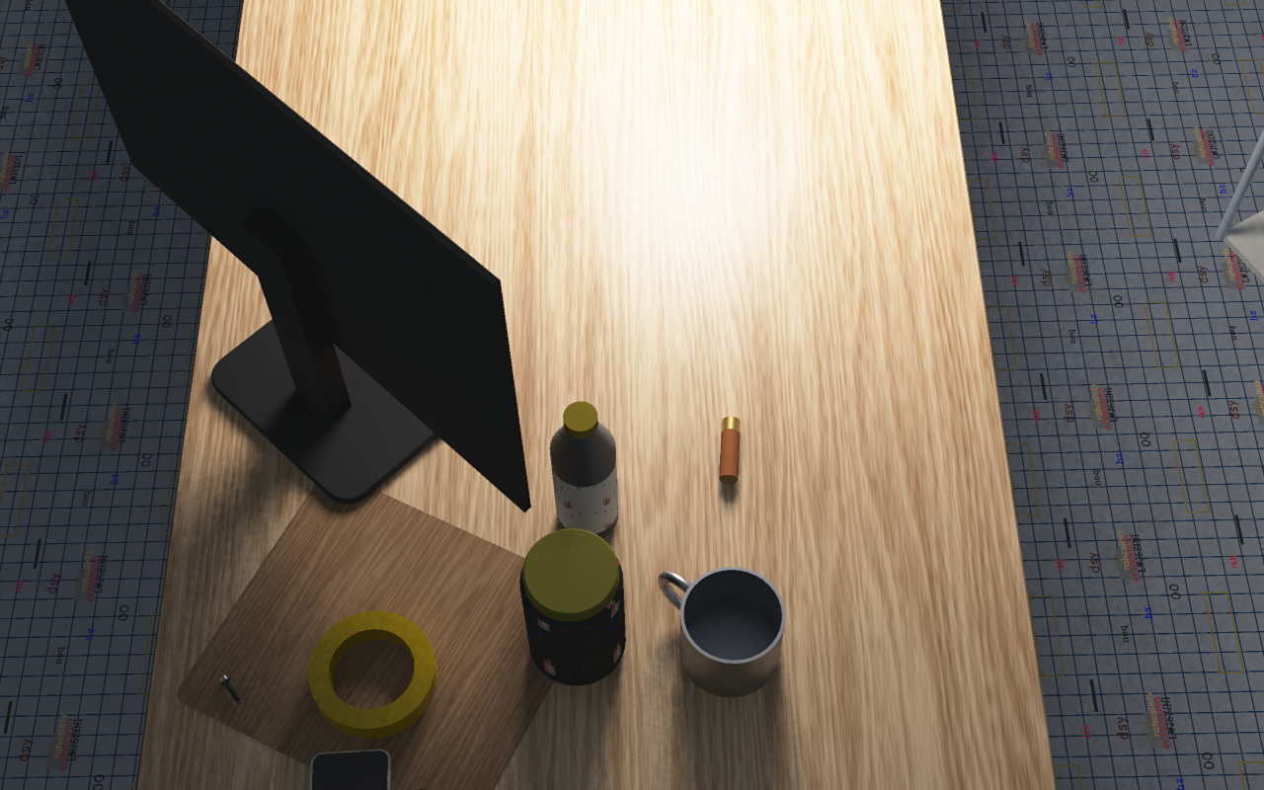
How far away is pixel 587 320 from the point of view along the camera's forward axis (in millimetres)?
1757

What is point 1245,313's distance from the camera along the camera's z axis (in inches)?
106.11

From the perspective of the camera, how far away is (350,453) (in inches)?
65.63

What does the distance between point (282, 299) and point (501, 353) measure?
0.324 meters

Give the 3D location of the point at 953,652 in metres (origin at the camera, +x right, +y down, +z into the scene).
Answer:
(0.290, 0.232, 1.565)

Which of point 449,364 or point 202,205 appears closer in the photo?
point 449,364

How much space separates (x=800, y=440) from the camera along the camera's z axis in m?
1.681

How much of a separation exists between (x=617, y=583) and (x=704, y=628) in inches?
6.45

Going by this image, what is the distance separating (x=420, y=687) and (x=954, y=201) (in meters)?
0.763

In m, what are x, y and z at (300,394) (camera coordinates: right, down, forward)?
(-0.326, 0.000, 1.702)

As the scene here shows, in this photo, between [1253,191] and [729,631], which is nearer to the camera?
[729,631]

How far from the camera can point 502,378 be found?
1.325 metres

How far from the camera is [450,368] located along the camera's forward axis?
55.14 inches

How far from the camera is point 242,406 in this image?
169.6cm

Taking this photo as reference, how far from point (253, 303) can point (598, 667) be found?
0.550m

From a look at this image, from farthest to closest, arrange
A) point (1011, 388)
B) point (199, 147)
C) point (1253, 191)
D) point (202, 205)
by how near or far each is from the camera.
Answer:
point (1253, 191) > point (1011, 388) > point (202, 205) > point (199, 147)

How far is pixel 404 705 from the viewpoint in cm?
151.9
